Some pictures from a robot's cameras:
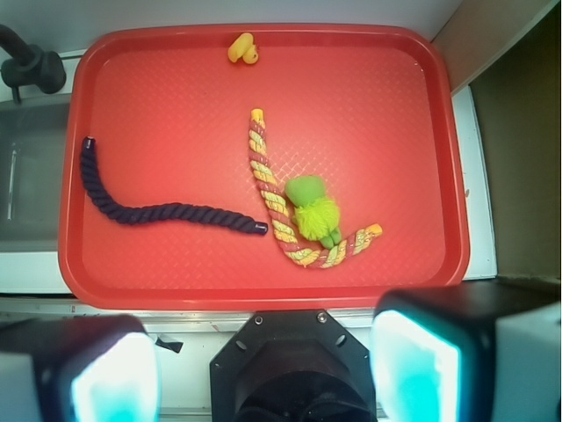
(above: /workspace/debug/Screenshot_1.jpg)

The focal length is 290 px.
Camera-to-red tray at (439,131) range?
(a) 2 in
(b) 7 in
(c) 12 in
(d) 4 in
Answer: c
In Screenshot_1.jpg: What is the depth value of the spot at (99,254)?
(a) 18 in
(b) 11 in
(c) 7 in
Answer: b
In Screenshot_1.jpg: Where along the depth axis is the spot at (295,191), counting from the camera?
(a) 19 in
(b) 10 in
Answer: b
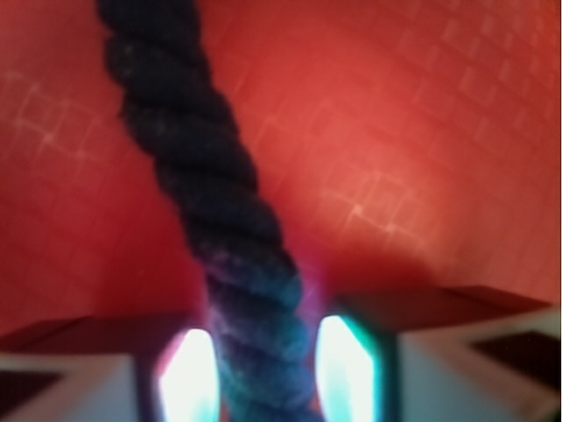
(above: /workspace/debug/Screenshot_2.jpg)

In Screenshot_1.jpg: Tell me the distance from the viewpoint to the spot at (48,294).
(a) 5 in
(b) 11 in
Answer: b
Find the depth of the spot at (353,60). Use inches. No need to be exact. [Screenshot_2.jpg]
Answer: 2 in
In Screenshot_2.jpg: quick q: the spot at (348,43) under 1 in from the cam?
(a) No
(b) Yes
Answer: a
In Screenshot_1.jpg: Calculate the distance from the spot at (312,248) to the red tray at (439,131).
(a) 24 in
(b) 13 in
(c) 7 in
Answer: c
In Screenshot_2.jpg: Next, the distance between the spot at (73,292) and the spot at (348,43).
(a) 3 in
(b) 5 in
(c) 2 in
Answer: a
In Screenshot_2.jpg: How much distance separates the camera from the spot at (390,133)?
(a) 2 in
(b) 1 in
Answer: a
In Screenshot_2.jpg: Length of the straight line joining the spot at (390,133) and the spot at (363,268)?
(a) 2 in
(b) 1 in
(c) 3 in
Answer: b
